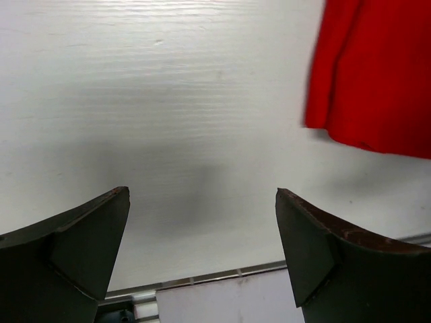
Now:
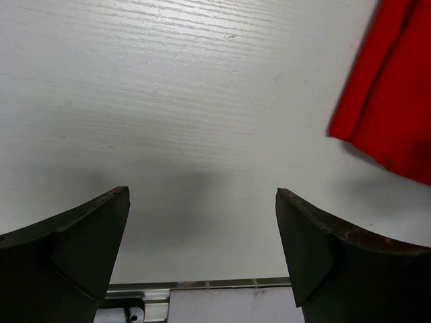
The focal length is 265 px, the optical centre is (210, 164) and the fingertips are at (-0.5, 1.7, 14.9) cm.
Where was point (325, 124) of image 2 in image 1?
[299, 115]
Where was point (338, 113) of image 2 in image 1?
[309, 103]
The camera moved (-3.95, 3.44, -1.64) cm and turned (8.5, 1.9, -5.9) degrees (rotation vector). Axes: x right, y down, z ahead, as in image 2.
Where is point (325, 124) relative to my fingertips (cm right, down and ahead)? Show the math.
In image 1: (299, 115)
Lens distortion: small
Without the rotation = (299, 115) rotated by (-8.5, -1.9, 5.9) degrees = (291, 164)
Shift in y = 164 − 124 = 40 px
Pixels from centre = 164 − 164 = 0 px
Depth = (focal length × move down − pixels from centre × move ahead) / shift = (265 × 3.44 − 0 × (-1.64)) / 40 = (911.6 − 0) / 40 = 911.6 / 40 = 22.8 cm
Right of the camera = (x − centre x) × depth / focal length = (325 − 210) × 22.8 / 265 = 9.9 cm
Down from the camera = (y − centre y) × depth / focal length = (124 − 164) × 22.8 / 265 = -3.4 cm
Offset = (right, down, depth) − fingertips = (9.9, -3.4, 22.8) − (-0.5, 1.7, 14.9) = (10.4, -5.1, 7.9) cm
Between the fingers? no
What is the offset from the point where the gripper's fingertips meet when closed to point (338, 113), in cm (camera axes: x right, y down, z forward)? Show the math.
In image 1: (309, 103)
Lens distortion: small
Without the rotation = (309, 103) rotated by (-8.5, -1.9, 5.9) degrees = (301, 153)
Shift in y = 153 − 113 = 40 px
Pixels from centre = 153 − 164 = -11 px
Depth = (focal length × move down − pixels from centre × move ahead) / shift = (265 × 3.44 − (-11) × (-1.64)) / 40 = (911.6 − 18.04) / 40 = 893.56 / 40 = 22.3 cm
Right of the camera = (x − centre x) × depth / focal length = (338 − 210) × 22.3 / 265 = 10.8 cm
Down from the camera = (y − centre y) × depth / focal length = (113 − 164) × 22.3 / 265 = -4.3 cm
Offset = (right, down, depth) − fingertips = (10.8, -4.3, 22.3) − (-0.5, 1.7, 14.9) = (11.3, -6.0, 7.4) cm
Between the fingers? no
